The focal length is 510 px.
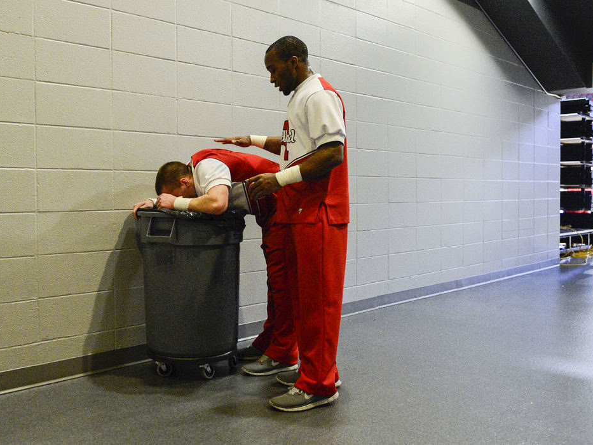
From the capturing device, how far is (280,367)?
2.65 metres

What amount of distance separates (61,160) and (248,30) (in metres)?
1.43

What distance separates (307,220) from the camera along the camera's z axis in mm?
2113

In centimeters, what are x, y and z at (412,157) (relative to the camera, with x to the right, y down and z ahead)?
(102, -57, 450)

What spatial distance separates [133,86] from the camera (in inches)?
109

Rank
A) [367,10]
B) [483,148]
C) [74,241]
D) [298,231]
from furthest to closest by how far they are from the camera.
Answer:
[483,148] > [367,10] > [74,241] > [298,231]

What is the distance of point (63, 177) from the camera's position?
2548 millimetres

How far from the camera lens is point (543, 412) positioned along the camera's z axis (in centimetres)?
212

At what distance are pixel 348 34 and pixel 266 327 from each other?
92.7 inches

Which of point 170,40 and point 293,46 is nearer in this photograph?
point 293,46

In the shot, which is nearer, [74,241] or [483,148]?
[74,241]

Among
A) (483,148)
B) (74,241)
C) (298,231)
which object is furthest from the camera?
(483,148)

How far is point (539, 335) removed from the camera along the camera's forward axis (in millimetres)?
3313

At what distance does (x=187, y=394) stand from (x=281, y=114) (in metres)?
1.92

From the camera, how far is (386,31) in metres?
4.22

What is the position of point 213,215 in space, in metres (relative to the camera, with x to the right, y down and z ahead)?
(-0.38, -0.03, 2.36)

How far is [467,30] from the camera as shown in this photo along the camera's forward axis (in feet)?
16.7

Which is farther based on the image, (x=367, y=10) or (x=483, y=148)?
(x=483, y=148)

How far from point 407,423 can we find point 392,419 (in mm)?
67

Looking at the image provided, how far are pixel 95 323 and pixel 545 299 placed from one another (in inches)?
145

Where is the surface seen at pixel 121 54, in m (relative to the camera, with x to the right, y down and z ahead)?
(-0.92, -0.88, 2.72)

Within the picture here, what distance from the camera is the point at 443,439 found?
1.89 metres

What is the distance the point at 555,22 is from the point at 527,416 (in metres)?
5.18
